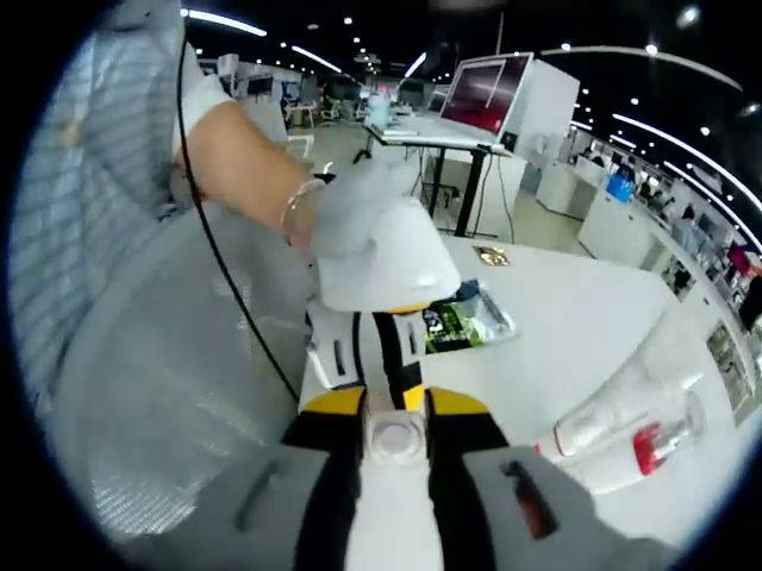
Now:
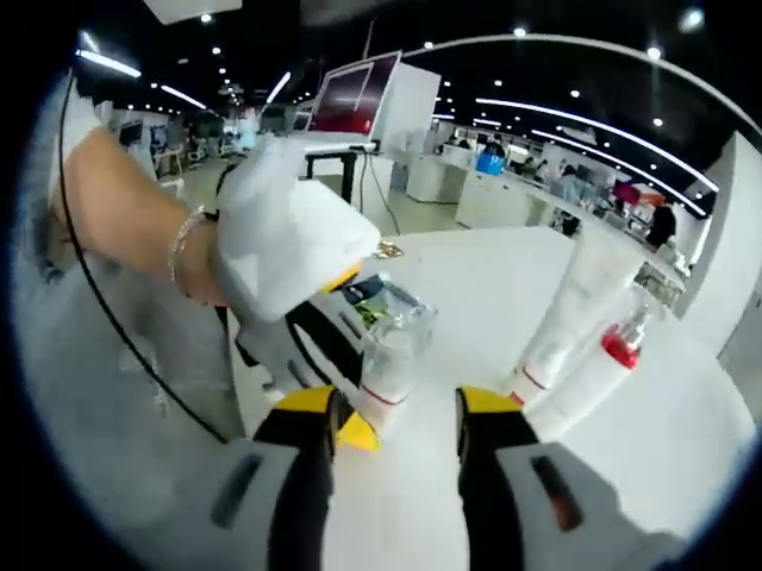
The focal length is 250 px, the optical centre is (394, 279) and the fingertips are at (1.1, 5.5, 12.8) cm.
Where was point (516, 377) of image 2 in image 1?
[548, 432]
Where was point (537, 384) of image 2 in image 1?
[559, 449]
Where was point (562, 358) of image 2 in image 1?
[595, 434]
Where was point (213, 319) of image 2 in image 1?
[308, 273]
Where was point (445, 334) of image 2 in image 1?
[519, 362]
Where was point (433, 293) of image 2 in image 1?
[522, 314]
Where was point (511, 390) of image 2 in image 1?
[536, 442]
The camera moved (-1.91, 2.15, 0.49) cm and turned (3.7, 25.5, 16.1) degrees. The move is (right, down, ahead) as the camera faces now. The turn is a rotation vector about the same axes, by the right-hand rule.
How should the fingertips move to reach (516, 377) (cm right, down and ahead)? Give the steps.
Match in image 1: (548, 432)
Lens distortion: too large to triangulate
Estimated depth ≈ 17.0 cm
Right of the camera ≈ 9.6 cm
Down from the camera ≈ 7.8 cm
Offset = (right, down, depth) - fingertips = (9.6, 7.8, 17.0) - (1.1, 5.5, 12.8) = (8.5, 2.3, 4.2) cm
Between the fingers? no
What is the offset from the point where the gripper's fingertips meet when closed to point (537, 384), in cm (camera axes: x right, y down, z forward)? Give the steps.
Match in image 1: (559, 449)
Lens distortion: too large to triangulate
Estimated depth ≈ 14.8 cm
Right of the camera ≈ 10.4 cm
Down from the camera ≈ 7.7 cm
Offset = (right, down, depth) - fingertips = (10.4, 7.7, 14.8) - (1.1, 5.5, 12.8) = (9.3, 2.2, 2.0) cm
Between the fingers? no
